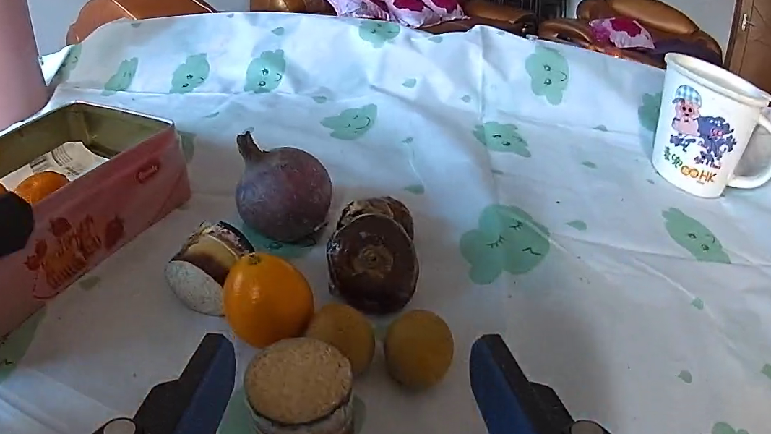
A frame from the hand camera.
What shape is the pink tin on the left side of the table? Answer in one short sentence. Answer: The pink tin is rectangular.
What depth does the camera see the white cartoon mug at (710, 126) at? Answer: 24.4 cm
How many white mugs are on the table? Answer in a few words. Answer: One white mug
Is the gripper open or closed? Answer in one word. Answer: Open
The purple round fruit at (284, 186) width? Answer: 4.5 cm
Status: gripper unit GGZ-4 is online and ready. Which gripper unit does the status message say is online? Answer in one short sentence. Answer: The gripper unit online is GGZ-4.
